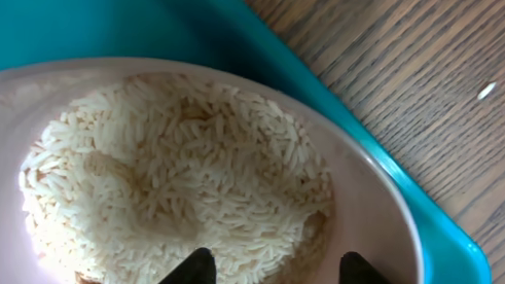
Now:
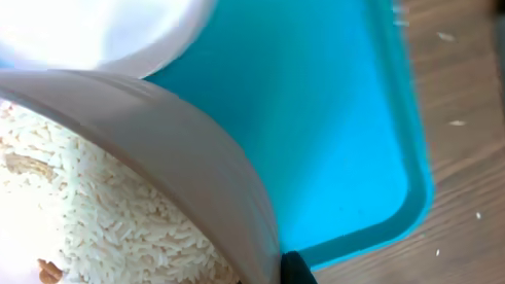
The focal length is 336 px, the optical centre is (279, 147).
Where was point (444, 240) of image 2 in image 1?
out of view
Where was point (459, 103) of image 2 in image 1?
[472, 47]
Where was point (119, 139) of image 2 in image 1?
moved
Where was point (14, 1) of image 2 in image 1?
out of view
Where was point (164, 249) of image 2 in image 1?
moved
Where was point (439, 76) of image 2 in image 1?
[393, 8]
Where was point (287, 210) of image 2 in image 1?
out of view
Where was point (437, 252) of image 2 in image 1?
out of view
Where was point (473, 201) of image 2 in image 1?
out of view
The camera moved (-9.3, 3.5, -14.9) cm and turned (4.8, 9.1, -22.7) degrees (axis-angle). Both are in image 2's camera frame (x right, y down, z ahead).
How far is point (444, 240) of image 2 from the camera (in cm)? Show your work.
Same point in image 1: out of view, so can't triangulate
Estimated depth ≈ 31.3 cm
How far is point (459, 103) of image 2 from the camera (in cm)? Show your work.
Same point in image 1: (472, 47)
Lens distortion: small
With the camera's turn undone = (472, 47) rotated by (-4.8, -9.1, 22.7) degrees = (421, 147)
Disparity in y = 147 − 103 = 44 px
Pixels from centre = 147 − 147 = 0 px
Depth = (focal length × move down − pixels from centre × move ahead) ÷ disparity = (336 × 3.5 − 0 × (-14.9)) ÷ 44 = (1176 − 0) ÷ 44 = 1176 ÷ 44 = 26.7 cm
